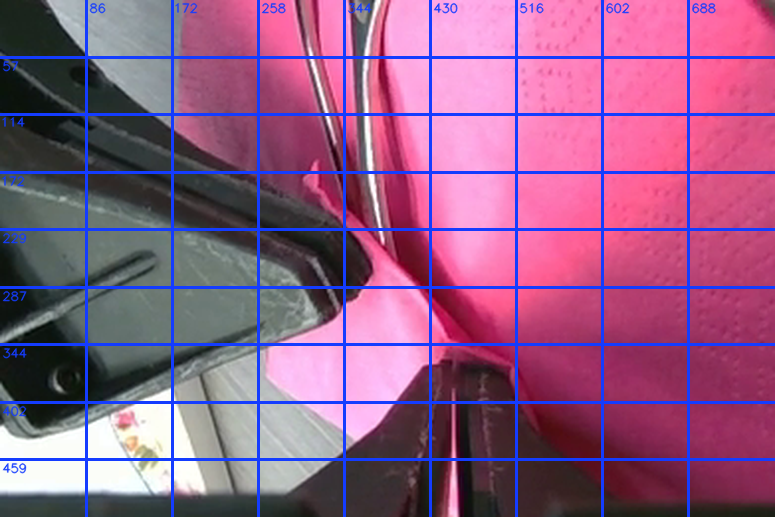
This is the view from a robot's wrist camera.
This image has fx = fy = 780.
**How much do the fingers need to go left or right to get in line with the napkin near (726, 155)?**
0.033 m right

